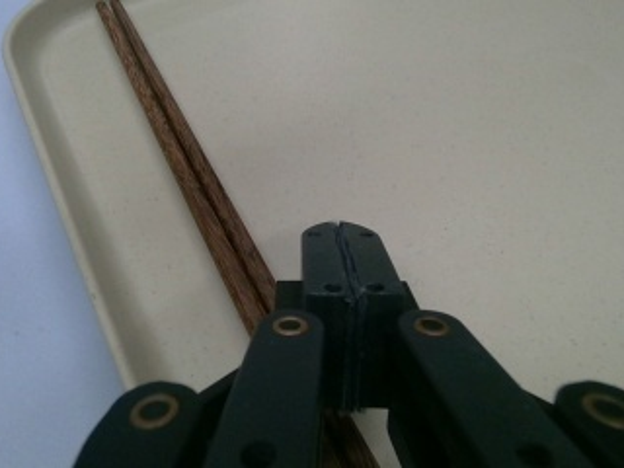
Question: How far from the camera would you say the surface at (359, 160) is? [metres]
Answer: About 0.139 m.

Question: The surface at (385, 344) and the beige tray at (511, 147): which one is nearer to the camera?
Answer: The surface at (385, 344) sits closer.

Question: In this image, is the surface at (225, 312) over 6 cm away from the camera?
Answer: Yes.

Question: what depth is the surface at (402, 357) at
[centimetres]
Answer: Roughly 7.1 cm from the viewpoint.

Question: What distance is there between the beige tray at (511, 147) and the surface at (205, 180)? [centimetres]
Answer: Straight line: 10.2 cm.

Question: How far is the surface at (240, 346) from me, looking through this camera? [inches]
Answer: Maybe 4.2 in.

